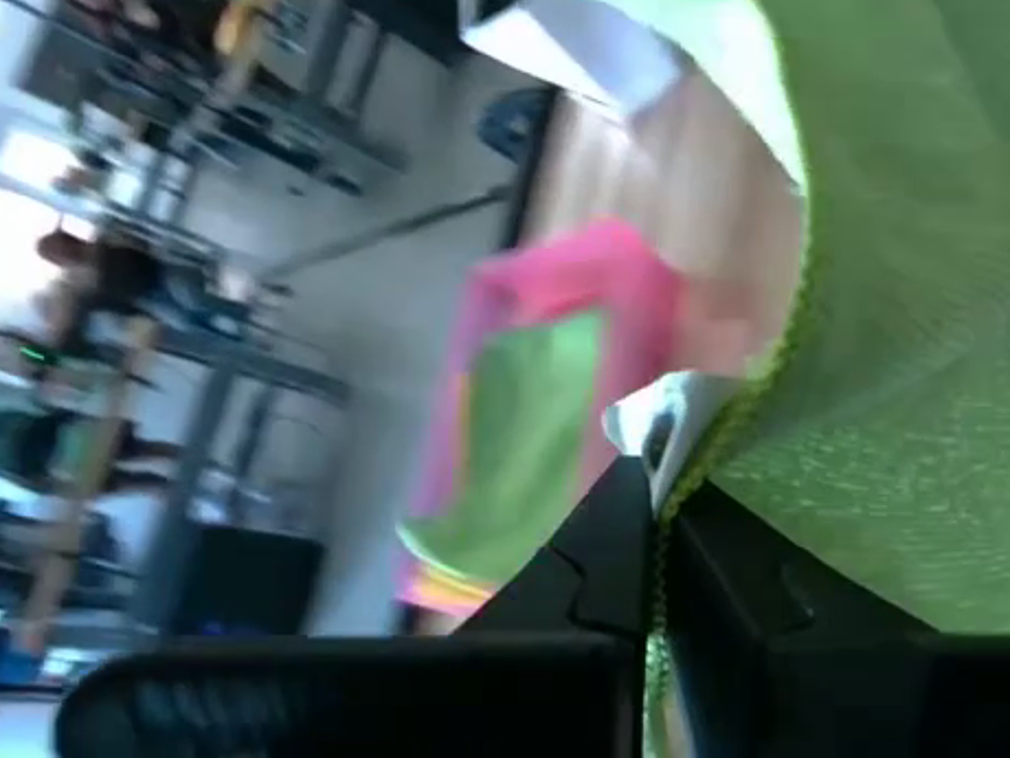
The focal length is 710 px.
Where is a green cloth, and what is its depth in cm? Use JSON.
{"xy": [528, 403], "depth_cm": 51.7}
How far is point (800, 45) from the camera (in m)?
0.130
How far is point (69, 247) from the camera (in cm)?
330.2
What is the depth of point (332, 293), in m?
3.616
